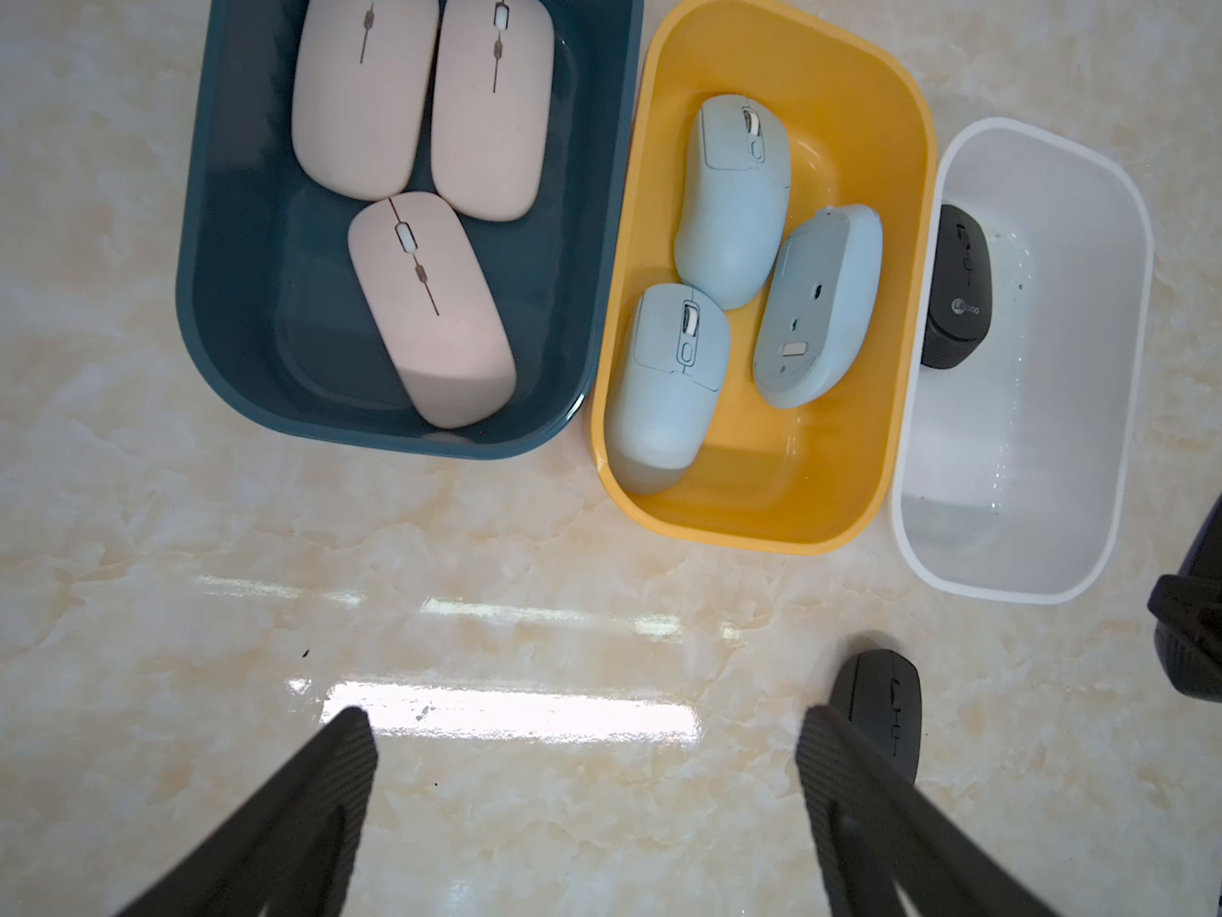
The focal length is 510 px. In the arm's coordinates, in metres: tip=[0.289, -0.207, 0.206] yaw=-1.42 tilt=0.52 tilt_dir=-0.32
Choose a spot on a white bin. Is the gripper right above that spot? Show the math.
White bin: at (1016, 425)
Going straight down, the gripper lands at: (503, 543)
Error right in the picture ≈ 0.355 m
Error up in the picture ≈ 0.061 m
Picture right, in the arm's axes = (cos(yaw), sin(yaw)) = (cos(-1.42), sin(-1.42)) = (0.150, -0.989)
Picture up, in the arm's axes = (-sin(yaw), cos(yaw)) = (0.989, 0.150)
Move = error right × picture right + error up × picture up = 0.355 × (0.150, -0.989) + 0.061 × (0.989, 0.150) = (0.114, -0.342) m
Goal = tip + move = (0.289, -0.207) + (0.114, -0.342) = (0.403, -0.549) m
Length of the move = √(0.114² + (-0.342)²) = 0.360 m
Lined up (within 0.02 m)? 0.360 ≥ 0.02, so no
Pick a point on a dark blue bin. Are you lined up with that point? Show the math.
Dark blue bin: at (283, 341)
Going straight down, the gripper lands at: (503, 543)
Error right in the picture ≈ -0.106 m
Error up in the picture ≈ 0.099 m
Picture right, in the arm's axes = (cos(yaw), sin(yaw)) = (cos(-1.42), sin(-1.42)) = (0.150, -0.989)
Picture up, in the arm's axes = (-sin(yaw), cos(yaw)) = (0.989, 0.150)
Move = error right × picture right + error up × picture up = -0.106 × (0.150, -0.989) + 0.099 × (0.989, 0.150) = (0.082, 0.120) m
Goal = tip + move = (0.289, -0.207) + (0.082, 0.120) = (0.371, -0.087) m
Length of the move = √(0.082² + 0.120²) = 0.145 m
Lined up (within 0.02 m)? 0.145 ≥ 0.02, so no
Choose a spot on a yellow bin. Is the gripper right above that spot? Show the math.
Yellow bin: at (787, 479)
Going straight down, the gripper lands at: (503, 543)
Error right in the picture ≈ 0.174 m
Error up in the picture ≈ 0.030 m
Picture right, in the arm's axes = (cos(yaw), sin(yaw)) = (cos(-1.42), sin(-1.42)) = (0.150, -0.989)
Picture up, in the arm's axes = (-sin(yaw), cos(yaw)) = (0.989, 0.150)
Move = error right × picture right + error up × picture up = 0.174 × (0.150, -0.989) + 0.030 × (0.989, 0.150) = (0.056, -0.168) m
Goal = tip + move = (0.289, -0.207) + (0.056, -0.168) = (0.345, -0.375) m
Length of the move = √(0.056² + (-0.168)²) = 0.177 m
Lined up (within 0.02 m)? 0.177 ≥ 0.02, so no
